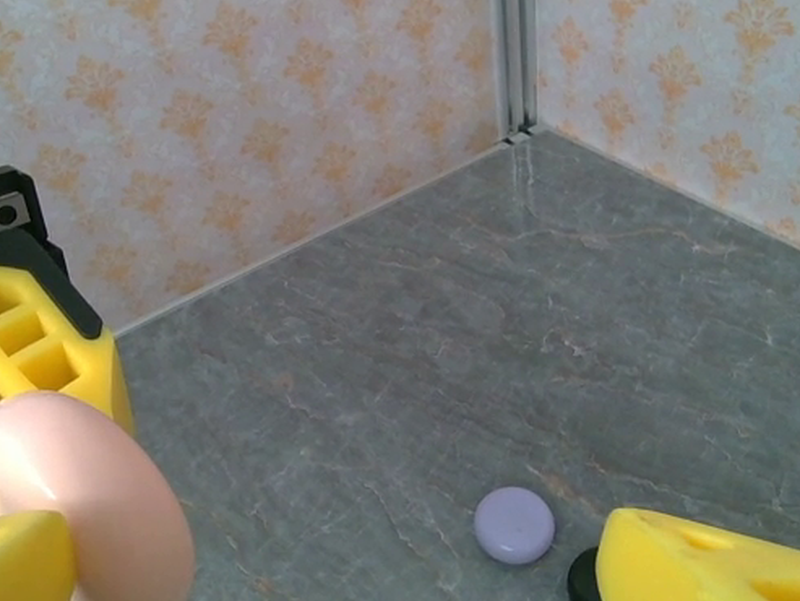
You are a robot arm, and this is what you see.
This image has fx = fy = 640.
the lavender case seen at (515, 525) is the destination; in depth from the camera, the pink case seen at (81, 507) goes farther
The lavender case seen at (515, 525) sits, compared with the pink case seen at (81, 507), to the right in the photo.
